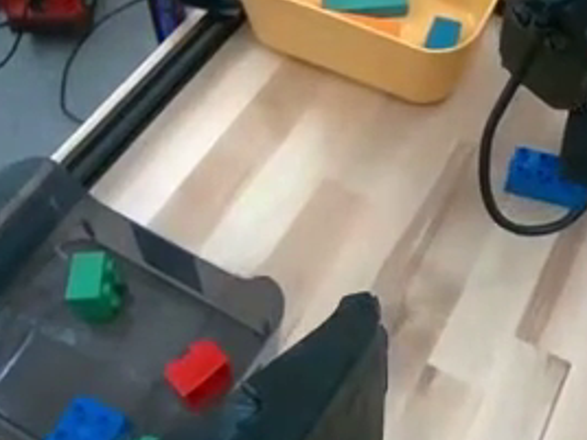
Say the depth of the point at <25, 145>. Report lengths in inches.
64.8 inches
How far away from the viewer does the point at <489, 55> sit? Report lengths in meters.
0.597 meters
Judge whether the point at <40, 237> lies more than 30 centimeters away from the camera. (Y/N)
Y
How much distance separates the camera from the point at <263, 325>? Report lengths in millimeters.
461 millimeters
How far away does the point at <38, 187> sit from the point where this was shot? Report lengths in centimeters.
47.7 centimeters
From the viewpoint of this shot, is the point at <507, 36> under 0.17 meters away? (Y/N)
N
